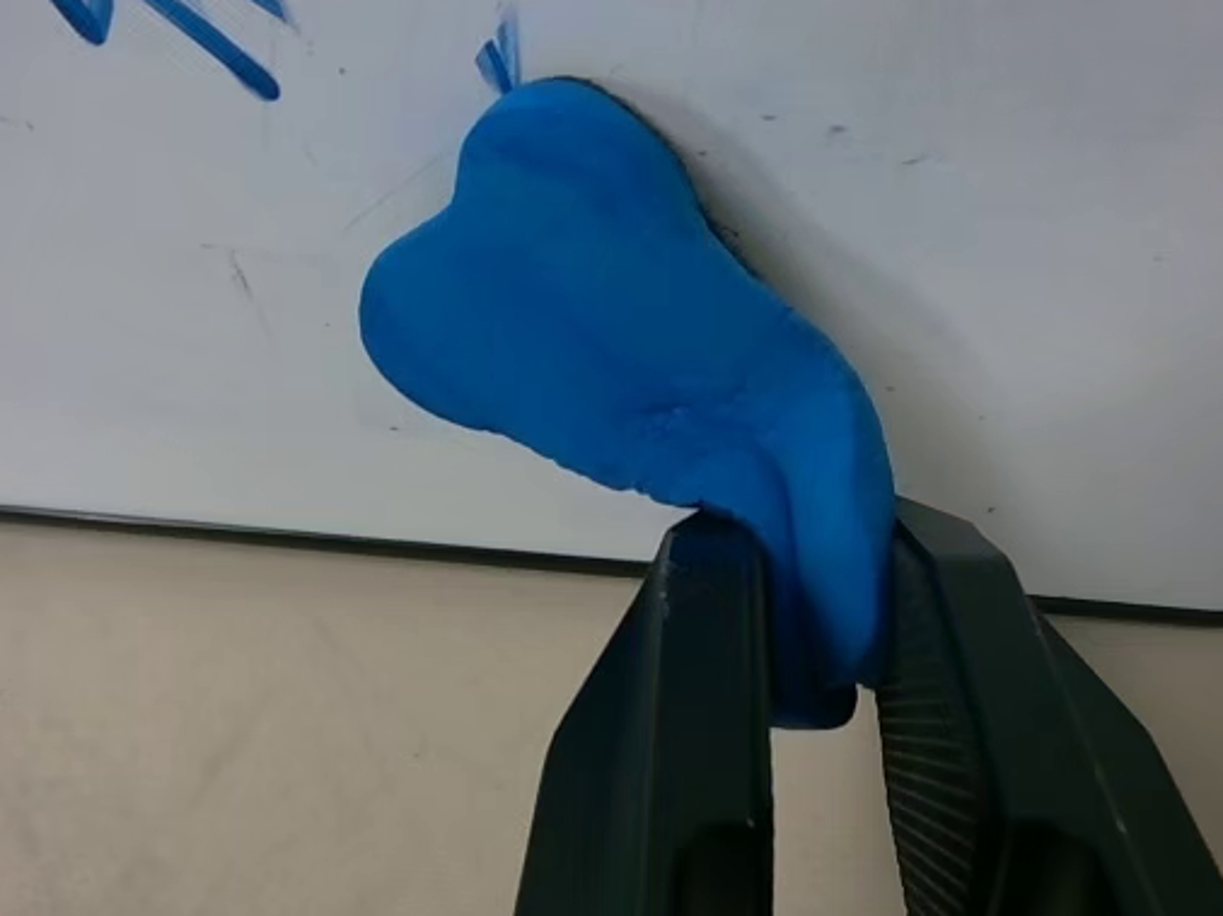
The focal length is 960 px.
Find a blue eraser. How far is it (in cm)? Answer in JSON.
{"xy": [566, 312], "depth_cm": 9.5}
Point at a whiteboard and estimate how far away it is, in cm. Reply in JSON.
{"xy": [1098, 131], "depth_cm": 9.6}
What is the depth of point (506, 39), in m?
0.095
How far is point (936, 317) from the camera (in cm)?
11.5
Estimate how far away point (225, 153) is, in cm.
10.4
